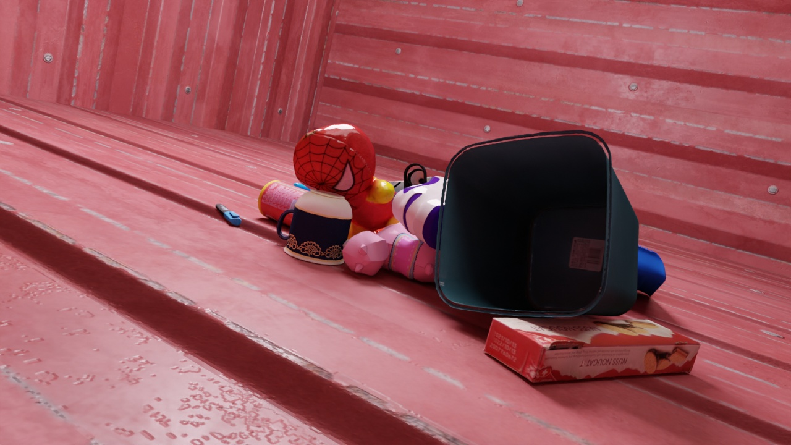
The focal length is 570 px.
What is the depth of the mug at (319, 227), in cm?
79.4
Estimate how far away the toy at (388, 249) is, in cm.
78.2
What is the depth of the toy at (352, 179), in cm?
85.3
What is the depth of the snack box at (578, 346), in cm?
61.1
